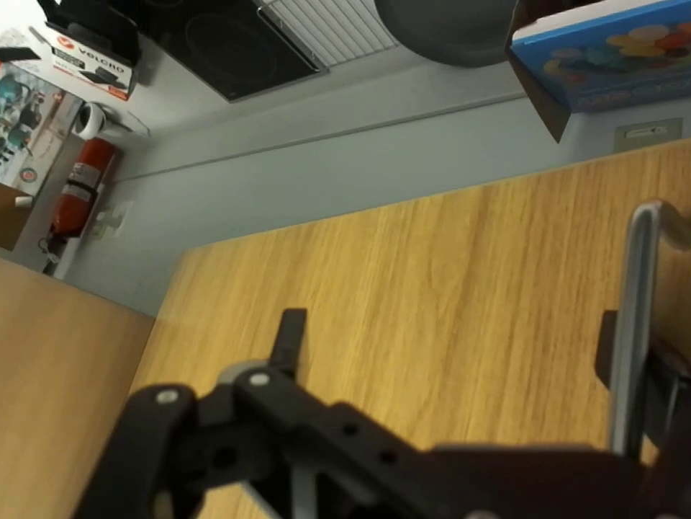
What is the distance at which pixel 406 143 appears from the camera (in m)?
0.939

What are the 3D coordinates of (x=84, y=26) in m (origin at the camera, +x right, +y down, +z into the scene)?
(-0.512, -0.458, 1.035)

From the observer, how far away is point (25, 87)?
56.06 inches

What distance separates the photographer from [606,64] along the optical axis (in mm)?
568

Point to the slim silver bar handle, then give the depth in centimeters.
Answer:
[635,331], 13.7 centimeters

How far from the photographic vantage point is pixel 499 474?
0.293ft

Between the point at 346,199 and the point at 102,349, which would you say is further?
the point at 346,199

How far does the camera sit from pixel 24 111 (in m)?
1.424

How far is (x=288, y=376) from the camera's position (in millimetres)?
123

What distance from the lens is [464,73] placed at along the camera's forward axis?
896 mm

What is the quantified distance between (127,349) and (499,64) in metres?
0.706

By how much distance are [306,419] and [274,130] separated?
1194mm

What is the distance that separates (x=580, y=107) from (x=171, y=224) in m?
1.068

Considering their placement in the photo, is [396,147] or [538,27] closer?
[538,27]

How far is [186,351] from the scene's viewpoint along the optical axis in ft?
1.469

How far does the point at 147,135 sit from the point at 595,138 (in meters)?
1.345

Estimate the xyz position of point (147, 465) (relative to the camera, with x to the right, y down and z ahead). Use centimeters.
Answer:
(-3.3, 3.5, 8.9)
